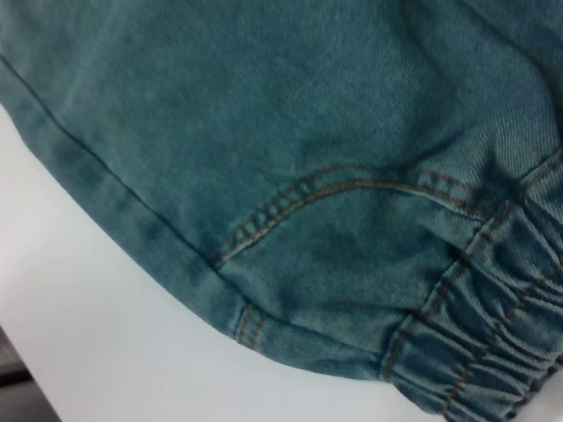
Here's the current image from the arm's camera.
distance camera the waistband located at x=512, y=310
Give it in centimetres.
21.2 cm or so.

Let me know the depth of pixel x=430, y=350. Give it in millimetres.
Around 223 mm.

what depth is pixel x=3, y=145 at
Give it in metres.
Its depth is about 0.330 m.

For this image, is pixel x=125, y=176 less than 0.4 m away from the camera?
yes

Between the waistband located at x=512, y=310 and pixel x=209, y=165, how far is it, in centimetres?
My estimate is 13.5 cm.

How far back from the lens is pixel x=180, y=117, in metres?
Somewhere near 0.275 m.

